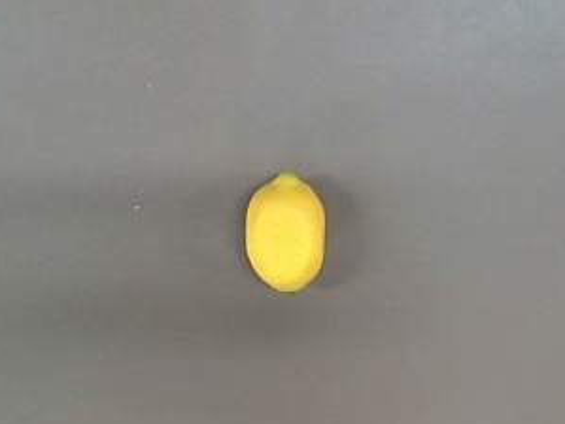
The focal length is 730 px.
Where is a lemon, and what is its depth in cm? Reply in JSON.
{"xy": [284, 224], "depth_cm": 54.0}
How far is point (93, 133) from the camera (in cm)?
58.2
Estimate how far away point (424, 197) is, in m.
0.587
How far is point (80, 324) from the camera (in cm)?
61.8
